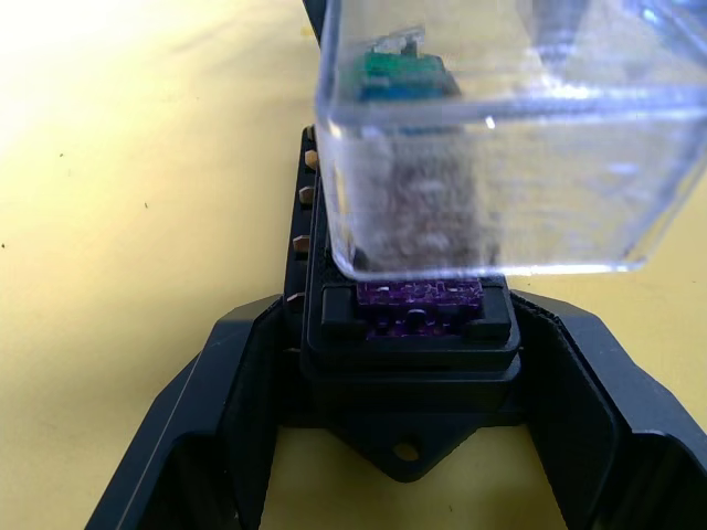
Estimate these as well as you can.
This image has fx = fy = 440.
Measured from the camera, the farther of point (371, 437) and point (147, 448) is point (371, 437).
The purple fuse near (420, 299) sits 3 inches from the camera.
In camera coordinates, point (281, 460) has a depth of 3 inches.
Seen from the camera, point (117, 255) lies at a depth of 5 inches.
